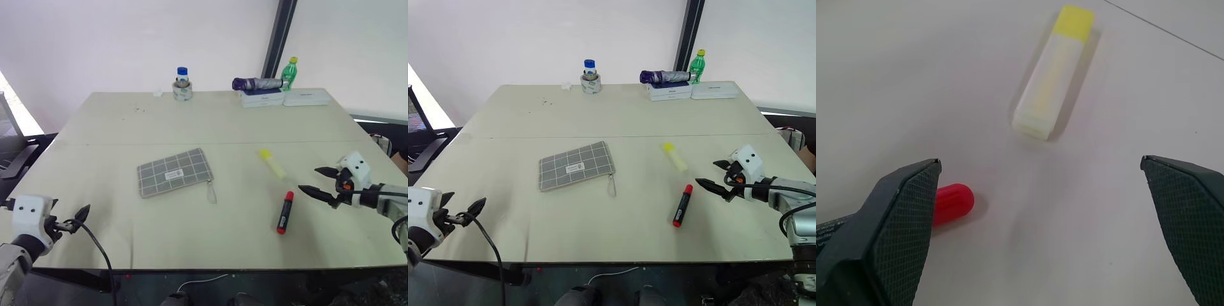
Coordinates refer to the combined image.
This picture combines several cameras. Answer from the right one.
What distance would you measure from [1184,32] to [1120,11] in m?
0.055

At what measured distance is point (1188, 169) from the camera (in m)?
0.079

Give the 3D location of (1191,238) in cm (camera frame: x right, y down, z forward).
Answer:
(4.4, 2.2, 7.5)

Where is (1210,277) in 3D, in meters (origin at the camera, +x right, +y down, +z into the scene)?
(0.045, 0.029, 0.069)

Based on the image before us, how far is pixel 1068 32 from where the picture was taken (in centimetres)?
19.8

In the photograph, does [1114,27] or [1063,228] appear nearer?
[1063,228]

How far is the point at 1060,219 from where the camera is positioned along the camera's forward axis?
0.486 ft

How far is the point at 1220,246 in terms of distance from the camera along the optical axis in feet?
0.213

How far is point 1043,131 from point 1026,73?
0.054 meters

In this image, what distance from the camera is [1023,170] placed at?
161mm

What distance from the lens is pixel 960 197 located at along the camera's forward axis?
0.128 m

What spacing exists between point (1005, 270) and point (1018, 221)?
0.024m

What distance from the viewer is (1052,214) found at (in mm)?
149

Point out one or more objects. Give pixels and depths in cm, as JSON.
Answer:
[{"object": "red marker", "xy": [825, 230], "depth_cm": 12.2}]

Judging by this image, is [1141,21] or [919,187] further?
[1141,21]

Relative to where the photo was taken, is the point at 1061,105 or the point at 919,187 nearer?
the point at 919,187

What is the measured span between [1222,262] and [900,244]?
0.237 ft

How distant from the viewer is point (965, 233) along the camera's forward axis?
13.9cm
